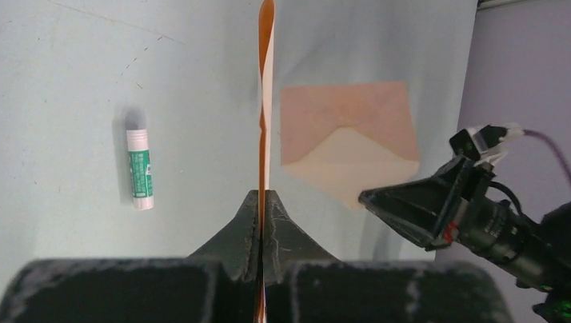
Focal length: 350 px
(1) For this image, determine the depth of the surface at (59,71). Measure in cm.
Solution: 29.2 centimeters.
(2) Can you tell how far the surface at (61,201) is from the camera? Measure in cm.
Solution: 30.5 centimeters.
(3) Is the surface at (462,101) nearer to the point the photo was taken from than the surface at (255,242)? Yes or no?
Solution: No.
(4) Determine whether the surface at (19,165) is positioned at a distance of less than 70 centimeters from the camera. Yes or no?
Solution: Yes.
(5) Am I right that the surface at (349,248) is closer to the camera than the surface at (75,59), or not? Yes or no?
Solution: No.
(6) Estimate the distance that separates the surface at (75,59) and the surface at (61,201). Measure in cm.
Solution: 13.0 centimeters.
